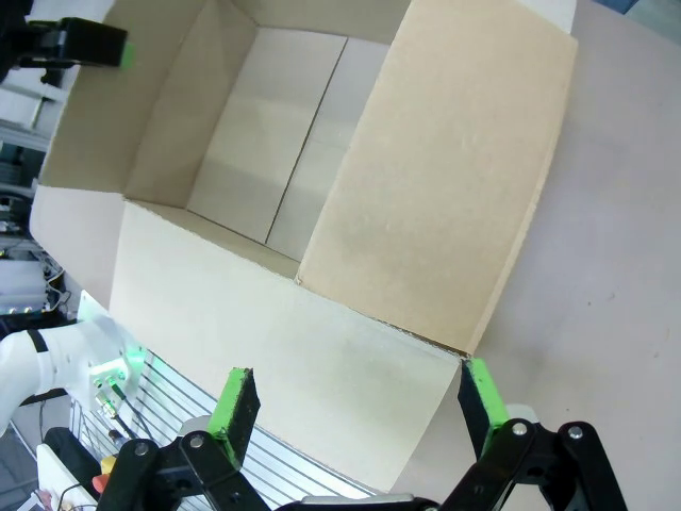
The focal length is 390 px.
> what depth is point [156, 158] at
In centimeters, please. Tell me briefly.
36.6 cm.
> what depth is point [321, 405] at
In centimeters, please. Tell me briefly.
28.0 cm.
> what depth is point [461, 220] at
In centimeters, please. Tell me briefly.
22.5 cm.
